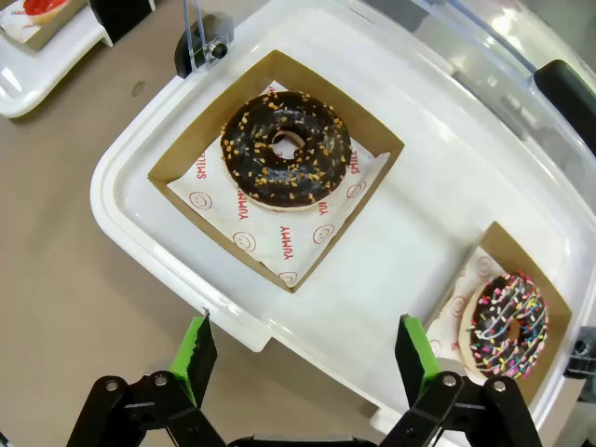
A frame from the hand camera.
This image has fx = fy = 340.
Prompt: Compared to 20cm, is the chocolate donut located at (280, 183) wider?
Response: No.

Prompt: Out of the cardboard box located at (277, 67) and the chocolate donut located at (280, 183), which is closer in? Use a full sentence.
Response: Of the chocolate donut located at (280, 183) and the cardboard box located at (277, 67), the one nearer the lens is the chocolate donut.

